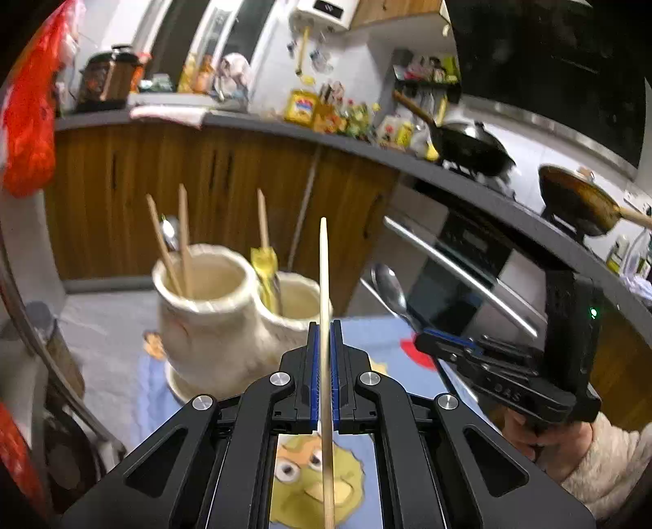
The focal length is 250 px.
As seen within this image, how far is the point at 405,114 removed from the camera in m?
1.24

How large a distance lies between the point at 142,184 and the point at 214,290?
0.83m

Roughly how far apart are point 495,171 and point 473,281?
0.51m

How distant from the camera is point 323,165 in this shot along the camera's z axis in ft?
3.26

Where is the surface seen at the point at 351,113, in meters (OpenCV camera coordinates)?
(0.137, -0.860, 1.191)

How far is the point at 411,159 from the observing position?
0.60 meters

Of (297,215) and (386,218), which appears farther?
(297,215)

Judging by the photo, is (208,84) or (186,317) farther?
(208,84)

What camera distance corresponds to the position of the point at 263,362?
0.727 feet

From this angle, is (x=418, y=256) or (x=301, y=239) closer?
(x=418, y=256)

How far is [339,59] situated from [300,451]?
73.34 inches

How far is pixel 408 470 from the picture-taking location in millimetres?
43

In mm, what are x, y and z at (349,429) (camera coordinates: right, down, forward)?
(7, 50, 67)

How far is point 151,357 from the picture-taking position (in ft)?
0.78

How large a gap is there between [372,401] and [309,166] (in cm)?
109.5

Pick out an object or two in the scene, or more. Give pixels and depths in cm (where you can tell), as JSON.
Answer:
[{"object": "patterned blue cloth", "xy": [379, 338], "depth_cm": 40.1}, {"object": "wooden chopstick", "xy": [324, 261]}, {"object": "twin-cup ceramic utensil holder", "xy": [212, 326], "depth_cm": 16.5}]

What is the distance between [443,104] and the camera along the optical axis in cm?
96.3

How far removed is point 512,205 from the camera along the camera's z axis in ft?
1.28
